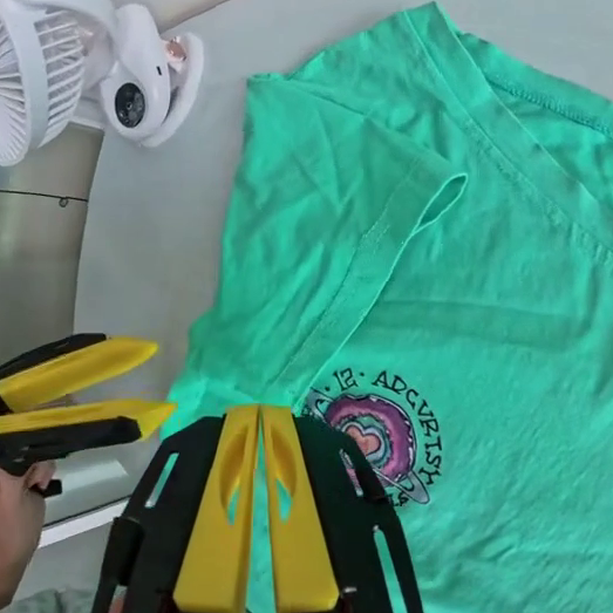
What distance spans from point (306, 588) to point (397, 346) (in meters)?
0.13

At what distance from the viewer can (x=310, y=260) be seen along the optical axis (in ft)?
0.63

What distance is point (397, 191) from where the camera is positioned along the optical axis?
16.8 centimetres

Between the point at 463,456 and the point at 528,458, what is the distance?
0.03 meters

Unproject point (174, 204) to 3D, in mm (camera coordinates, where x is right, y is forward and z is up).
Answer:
(-110, 271, 94)

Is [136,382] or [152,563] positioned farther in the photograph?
[136,382]

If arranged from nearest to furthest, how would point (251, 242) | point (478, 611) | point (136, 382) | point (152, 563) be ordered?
point (152, 563) < point (478, 611) < point (251, 242) < point (136, 382)

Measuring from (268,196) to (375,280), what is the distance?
88 millimetres

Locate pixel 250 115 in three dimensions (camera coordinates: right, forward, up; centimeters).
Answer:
(-3.4, 21.5, 13.6)

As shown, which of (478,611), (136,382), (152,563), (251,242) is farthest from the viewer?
(136,382)

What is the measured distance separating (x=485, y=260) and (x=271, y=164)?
0.452 feet

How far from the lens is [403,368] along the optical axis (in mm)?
159

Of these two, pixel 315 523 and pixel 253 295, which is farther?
pixel 253 295

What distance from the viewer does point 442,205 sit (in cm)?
15.6

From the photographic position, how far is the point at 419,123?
16.5cm

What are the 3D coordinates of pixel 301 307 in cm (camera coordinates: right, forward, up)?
(-0.3, 19.1, -0.1)

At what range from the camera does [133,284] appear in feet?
0.98

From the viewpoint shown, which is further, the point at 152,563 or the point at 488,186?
the point at 488,186

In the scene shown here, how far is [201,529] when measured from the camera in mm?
58

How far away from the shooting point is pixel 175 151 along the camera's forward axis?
0.909 feet

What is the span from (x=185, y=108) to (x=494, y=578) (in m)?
0.40

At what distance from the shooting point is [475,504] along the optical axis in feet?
0.43
